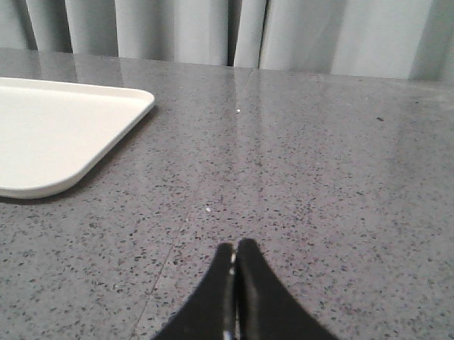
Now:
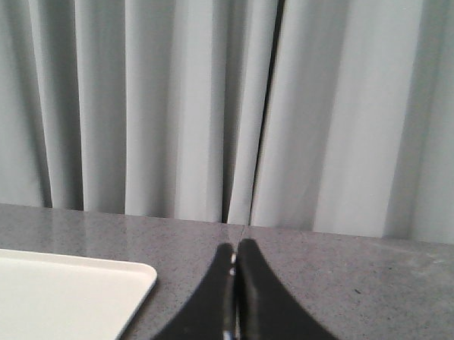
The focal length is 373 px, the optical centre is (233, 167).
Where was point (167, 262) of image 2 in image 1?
[166, 94]
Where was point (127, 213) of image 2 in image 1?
[121, 56]
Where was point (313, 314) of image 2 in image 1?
[331, 136]
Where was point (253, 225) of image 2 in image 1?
[262, 68]
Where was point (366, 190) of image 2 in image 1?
[396, 23]
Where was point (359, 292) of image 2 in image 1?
[382, 120]
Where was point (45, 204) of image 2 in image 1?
[29, 47]
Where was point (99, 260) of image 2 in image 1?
[89, 86]
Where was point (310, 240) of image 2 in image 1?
[326, 80]
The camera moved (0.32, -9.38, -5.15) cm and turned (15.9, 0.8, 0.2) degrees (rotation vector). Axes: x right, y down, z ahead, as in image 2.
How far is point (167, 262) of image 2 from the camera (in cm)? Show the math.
Match in image 1: (166, 94)
Lens distortion: small
Corrected for the turn = (166, 94) rotated by (-15.9, -0.8, -0.2) degrees = (162, 199)
Parallax in y = 199 − 262 = -63 px
Pixels from centre = 199 − 167 = 32 px
Depth = (focal length × move down − pixels from centre × move ahead) ÷ parallax = (373 × (-9.38) − 32 × (-5.15)) ÷ (-63) = (-3498.74 − (-164.8)) ÷ (-63) = -3333.94 ÷ (-63) = 52.9 cm
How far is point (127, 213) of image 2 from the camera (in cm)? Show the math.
Match in image 1: (121, 56)
Lens distortion: small
Corrected for the turn = (121, 56) rotated by (-15.9, -0.8, -0.2) degrees = (120, 163)
Parallax in y = 163 − 213 = -50 px
Pixels from centre = 163 − 167 = -4 px
Depth = (focal length × move down − pixels from centre × move ahead) ÷ parallax = (373 × (-9.38) − (-4) × (-5.15)) ÷ (-50) = (-3498.74 − 20.6) ÷ (-50) = -3519.34 ÷ (-50) = 70.4 cm
